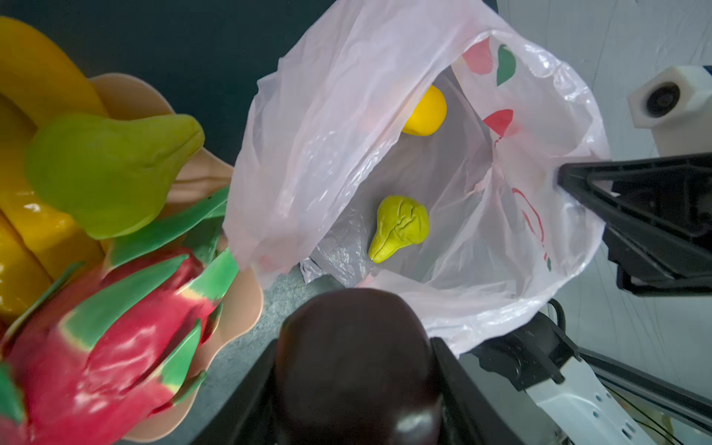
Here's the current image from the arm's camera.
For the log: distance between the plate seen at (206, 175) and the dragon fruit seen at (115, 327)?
Straight line: 114 mm.
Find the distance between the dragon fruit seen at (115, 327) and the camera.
It's about 134 mm away.
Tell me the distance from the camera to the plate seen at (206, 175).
Maybe 205 mm.
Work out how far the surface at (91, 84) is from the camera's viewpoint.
Somewhere near 158 mm.
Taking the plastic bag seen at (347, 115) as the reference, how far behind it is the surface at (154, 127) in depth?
Around 33 mm, I think.
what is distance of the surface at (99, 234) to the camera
I'd estimate 141 mm.
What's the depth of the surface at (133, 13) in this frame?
It's 212 mm away.
